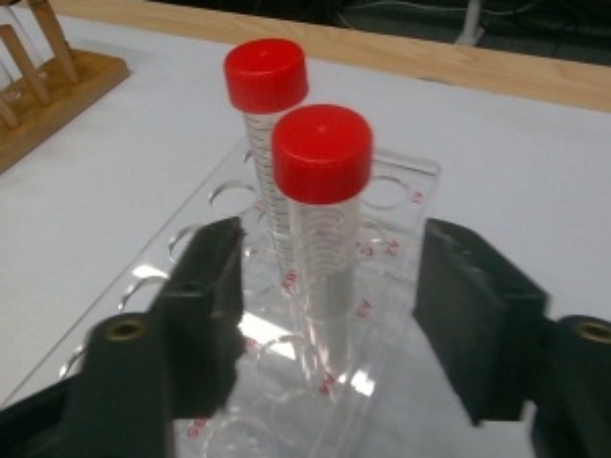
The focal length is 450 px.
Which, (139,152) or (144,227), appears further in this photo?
(139,152)

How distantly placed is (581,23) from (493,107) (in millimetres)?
1687

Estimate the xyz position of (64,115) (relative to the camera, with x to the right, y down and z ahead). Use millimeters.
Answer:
(-179, -84, 322)

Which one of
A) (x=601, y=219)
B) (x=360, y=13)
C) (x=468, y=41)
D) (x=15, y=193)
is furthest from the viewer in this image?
(x=360, y=13)

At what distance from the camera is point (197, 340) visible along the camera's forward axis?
0.075m

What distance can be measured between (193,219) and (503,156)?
0.611 ft

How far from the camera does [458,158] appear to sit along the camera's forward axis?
0.886ft

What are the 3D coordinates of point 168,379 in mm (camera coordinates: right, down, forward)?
(-19, 21, 61)

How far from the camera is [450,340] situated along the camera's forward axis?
0.086 metres

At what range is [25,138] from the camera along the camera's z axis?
0.985 feet

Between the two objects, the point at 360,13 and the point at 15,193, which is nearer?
the point at 15,193

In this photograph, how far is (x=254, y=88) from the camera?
0.107 m

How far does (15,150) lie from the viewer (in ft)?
0.974

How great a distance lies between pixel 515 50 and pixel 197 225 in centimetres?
160.6

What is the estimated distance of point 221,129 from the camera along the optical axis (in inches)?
12.11

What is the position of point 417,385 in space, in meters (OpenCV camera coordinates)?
(0.045, 0.063, 0.181)

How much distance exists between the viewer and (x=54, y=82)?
338 millimetres

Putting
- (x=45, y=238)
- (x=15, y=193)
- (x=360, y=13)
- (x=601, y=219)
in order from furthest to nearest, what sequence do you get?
(x=360, y=13)
(x=15, y=193)
(x=45, y=238)
(x=601, y=219)

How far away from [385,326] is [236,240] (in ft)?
0.393

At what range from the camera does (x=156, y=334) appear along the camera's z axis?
0.068 meters

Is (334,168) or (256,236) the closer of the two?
(334,168)

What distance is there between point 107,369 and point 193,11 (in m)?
0.516
